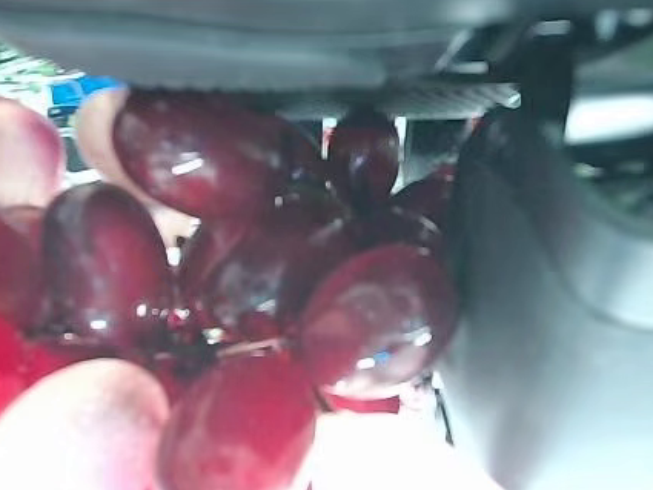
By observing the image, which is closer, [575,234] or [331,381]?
[575,234]

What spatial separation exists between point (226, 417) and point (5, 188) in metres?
0.074

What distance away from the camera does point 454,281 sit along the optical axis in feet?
0.226

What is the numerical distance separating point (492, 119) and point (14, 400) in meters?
0.084

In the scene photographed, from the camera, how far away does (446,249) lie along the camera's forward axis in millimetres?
71

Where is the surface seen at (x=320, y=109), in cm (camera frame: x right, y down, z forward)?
(-0.1, -2.6, 9.0)

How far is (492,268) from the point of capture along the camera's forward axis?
0.061 meters

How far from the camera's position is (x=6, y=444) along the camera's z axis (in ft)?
0.235

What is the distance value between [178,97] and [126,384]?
0.048 meters

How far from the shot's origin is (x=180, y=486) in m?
0.070

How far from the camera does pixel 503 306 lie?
6.1 centimetres

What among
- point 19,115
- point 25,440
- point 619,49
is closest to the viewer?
point 619,49

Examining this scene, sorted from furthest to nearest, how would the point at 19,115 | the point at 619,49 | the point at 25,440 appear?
the point at 19,115, the point at 25,440, the point at 619,49

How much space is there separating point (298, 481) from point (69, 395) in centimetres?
4.0

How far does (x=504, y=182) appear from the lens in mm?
57

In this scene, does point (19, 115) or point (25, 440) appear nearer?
point (25, 440)

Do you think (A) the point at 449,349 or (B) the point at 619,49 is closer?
(B) the point at 619,49

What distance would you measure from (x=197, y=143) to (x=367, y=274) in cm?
3.4

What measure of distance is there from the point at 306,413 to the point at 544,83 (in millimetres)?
57

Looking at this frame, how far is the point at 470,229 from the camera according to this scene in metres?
0.064

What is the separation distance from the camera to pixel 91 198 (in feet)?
0.266

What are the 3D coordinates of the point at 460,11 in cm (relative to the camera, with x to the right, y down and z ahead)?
(1.3, -2.3, 4.8)

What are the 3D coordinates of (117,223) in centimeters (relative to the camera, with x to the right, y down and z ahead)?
(-3.5, -0.4, 8.0)
